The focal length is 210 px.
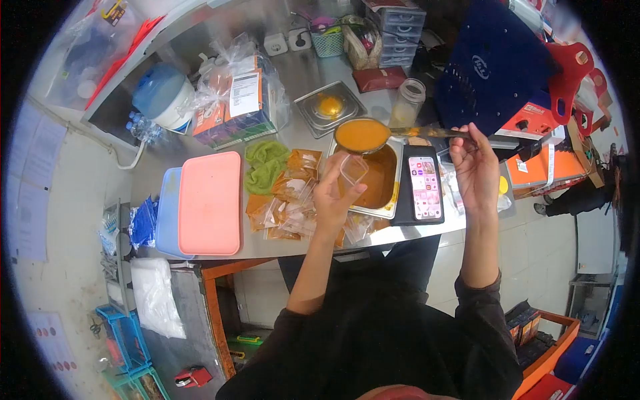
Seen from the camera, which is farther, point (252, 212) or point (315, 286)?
point (252, 212)

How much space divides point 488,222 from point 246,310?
153.3cm

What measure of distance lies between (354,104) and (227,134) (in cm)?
37.9

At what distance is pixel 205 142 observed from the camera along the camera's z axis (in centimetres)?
52.0

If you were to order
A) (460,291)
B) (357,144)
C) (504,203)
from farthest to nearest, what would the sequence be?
(504,203) → (460,291) → (357,144)

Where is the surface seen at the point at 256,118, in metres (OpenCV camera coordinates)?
(-0.162, -0.224, 0.474)

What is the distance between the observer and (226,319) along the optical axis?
1.08 meters

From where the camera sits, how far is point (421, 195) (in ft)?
1.50

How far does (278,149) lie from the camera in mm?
556

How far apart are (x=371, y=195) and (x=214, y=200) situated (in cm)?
44.2

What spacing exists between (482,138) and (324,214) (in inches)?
10.49

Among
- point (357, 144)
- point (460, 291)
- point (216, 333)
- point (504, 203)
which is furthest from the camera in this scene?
point (216, 333)

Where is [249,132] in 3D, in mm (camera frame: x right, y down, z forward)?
(-202, -208, 533)

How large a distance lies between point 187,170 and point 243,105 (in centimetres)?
29.8

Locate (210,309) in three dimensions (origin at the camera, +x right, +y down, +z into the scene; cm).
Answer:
(-36.3, 34.4, 54.3)

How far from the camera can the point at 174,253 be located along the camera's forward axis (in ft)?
1.81

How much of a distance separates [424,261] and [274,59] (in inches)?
37.95

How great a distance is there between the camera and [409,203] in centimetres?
46.9

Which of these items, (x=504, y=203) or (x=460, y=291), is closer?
(x=460, y=291)

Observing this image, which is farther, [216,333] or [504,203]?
[216,333]

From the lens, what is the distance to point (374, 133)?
0.20 metres

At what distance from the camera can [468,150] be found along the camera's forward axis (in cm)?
23.8

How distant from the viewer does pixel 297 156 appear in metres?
0.54
